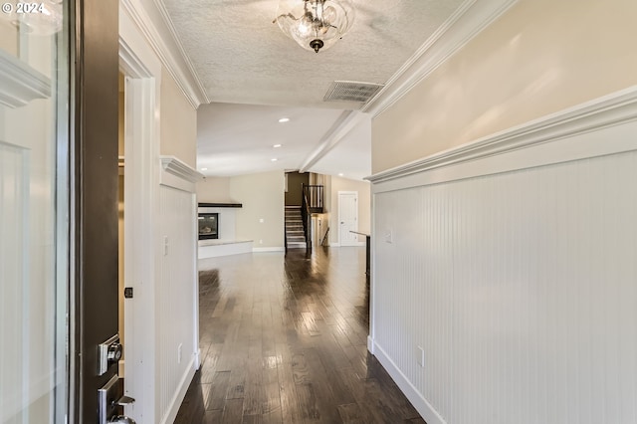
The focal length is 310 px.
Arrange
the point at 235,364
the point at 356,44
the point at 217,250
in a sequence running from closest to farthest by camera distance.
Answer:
the point at 356,44 → the point at 235,364 → the point at 217,250

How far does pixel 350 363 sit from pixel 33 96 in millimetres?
2798

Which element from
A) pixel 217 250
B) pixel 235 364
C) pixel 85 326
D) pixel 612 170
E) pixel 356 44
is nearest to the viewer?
pixel 85 326

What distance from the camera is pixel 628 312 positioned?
2.93 feet

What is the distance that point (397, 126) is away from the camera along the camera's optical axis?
8.05 ft

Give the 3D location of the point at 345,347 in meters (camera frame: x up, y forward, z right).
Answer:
(-1.34, 3.07, 0.27)

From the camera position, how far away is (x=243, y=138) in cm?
526

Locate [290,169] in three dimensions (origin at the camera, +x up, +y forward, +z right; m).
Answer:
(1.50, 11.03, -1.01)

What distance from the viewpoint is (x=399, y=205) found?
234 centimetres

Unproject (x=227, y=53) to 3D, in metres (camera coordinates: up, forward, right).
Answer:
(0.99, 1.93, -0.57)

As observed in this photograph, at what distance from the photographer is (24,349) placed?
598 mm

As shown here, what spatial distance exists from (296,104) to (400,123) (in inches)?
39.1

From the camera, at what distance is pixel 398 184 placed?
2326 millimetres

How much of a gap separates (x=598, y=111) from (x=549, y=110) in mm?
241

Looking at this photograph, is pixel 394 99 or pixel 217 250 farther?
pixel 217 250

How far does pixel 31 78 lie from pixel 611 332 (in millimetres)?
1591

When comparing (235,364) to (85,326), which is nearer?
(85,326)

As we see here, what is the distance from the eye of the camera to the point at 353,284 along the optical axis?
5.77 metres

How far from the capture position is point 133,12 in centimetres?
138

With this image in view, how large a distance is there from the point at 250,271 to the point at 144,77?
5.83 metres

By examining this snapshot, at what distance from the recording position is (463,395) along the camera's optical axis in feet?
5.31

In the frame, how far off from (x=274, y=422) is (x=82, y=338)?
1.76 metres

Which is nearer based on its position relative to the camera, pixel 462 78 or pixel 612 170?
pixel 612 170
